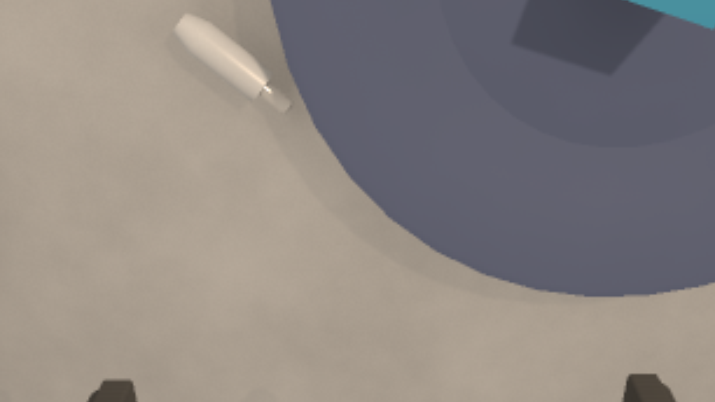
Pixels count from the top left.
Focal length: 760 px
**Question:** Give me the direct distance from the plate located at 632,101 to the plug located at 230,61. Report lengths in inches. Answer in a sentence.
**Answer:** The plate located at 632,101 and the plug located at 230,61 sit about 5.1 inches from each other.

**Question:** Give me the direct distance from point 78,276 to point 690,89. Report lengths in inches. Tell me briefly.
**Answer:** Point 78,276 and point 690,89 sit about 8.9 inches from each other.

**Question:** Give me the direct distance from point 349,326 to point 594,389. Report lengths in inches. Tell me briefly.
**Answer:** Point 349,326 and point 594,389 sit about 4.2 inches from each other.

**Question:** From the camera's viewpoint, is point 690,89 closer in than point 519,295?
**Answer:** yes

